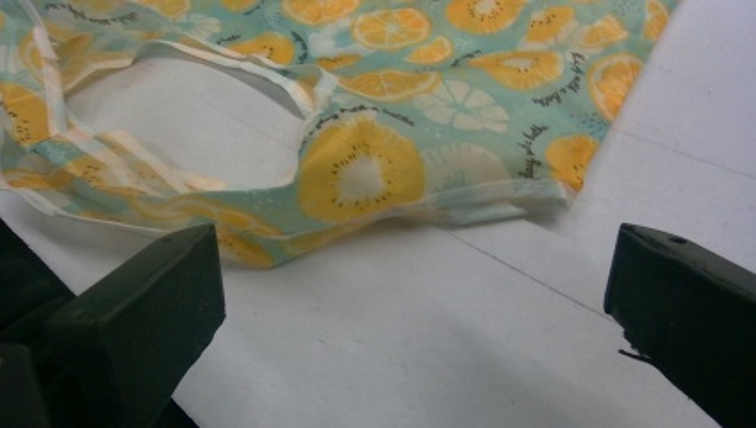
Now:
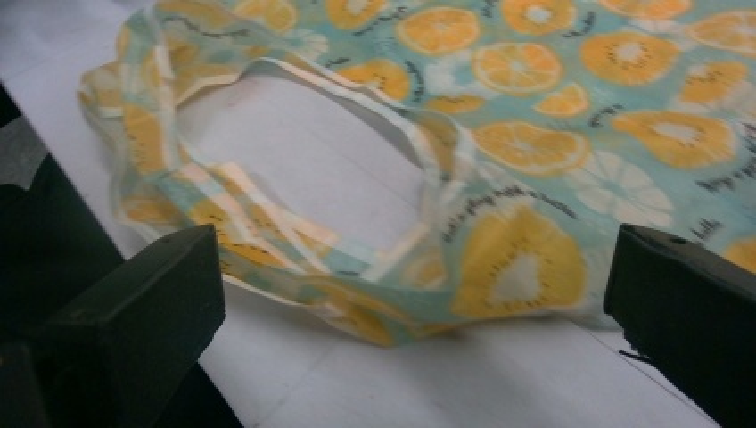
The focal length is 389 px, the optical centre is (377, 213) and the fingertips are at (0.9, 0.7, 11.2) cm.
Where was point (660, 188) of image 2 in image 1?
[501, 105]
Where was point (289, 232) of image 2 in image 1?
[176, 183]
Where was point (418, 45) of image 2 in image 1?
[302, 17]
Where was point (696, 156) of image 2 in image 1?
[531, 78]
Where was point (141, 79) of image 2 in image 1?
[20, 59]
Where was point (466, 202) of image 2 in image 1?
[317, 122]
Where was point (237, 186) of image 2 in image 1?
[124, 148]
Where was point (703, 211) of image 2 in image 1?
[534, 119]
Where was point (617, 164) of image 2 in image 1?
[464, 90]
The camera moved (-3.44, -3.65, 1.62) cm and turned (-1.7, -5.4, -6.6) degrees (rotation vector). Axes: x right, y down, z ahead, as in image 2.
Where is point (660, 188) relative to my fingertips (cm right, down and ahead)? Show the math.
Match in image 1: (501, 105)
Lens distortion: small
Without the rotation = (501, 105) rotated by (1.7, 5.4, 6.6) degrees = (557, 106)
Shift in x = 557 - 660 = -103 px
Pixels from centre = 557 - 377 = 180 px
Depth = (focal length * move right - pixels from centre * move ahead) / shift = (389 * (-3.44) - 180 * 1.62) / (-103) = (-1338.16 - 291.6) / (-103) = -1629.76 / (-103) = 15.8 cm
Right of the camera = (x - centre x) * depth / focal length = (660 - 377) * 15.8 / 389 = 11.5 cm
Down from the camera = (y - centre y) * depth / focal length = (188 - 213) * 15.8 / 389 = -1.0 cm
Offset = (right, down, depth) - fingertips = (11.5, -1.0, 15.8) - (0.9, 0.7, 11.2) = (10.6, -1.7, 4.6) cm
Between the fingers? no
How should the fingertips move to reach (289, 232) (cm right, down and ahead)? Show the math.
Match in image 1: (176, 183)
Lens distortion: small
Without the rotation = (176, 183) rotated by (1.7, 5.4, 6.6) degrees = (225, 153)
Shift in y = 153 - 232 = -79 px
Pixels from centre = 153 - 213 = -60 px
Depth = (focal length * move down - pixels from centre * move ahead) / shift = (389 * (-3.65) - (-60) * 1.62) / (-79) = (-1419.85 - (-97.2)) / (-79) = -1322.65 / (-79) = 16.7 cm
Right of the camera = (x - centre x) * depth / focal length = (289 - 377) * 16.7 / 389 = -3.8 cm
Down from the camera = (y - centre y) * depth / focal length = (232 - 213) * 16.7 / 389 = 0.8 cm
Offset = (right, down, depth) - fingertips = (-3.8, 0.8, 16.7) - (0.9, 0.7, 11.2) = (-4.7, 0.1, 5.5) cm
Between the fingers? no
